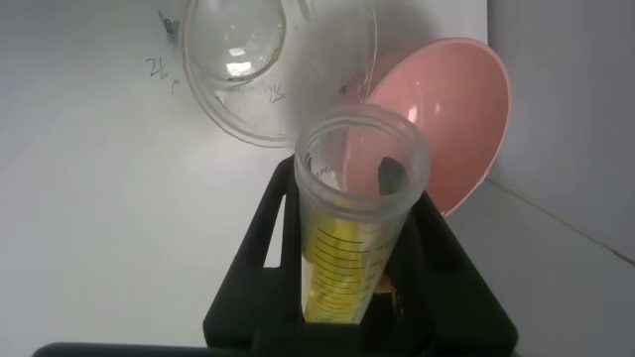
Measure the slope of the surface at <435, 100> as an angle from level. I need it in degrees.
about 26°
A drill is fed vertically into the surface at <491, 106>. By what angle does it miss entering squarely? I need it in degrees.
about 73°
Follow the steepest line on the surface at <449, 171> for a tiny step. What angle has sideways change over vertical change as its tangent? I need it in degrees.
about 20°
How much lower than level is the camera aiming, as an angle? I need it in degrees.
about 51°
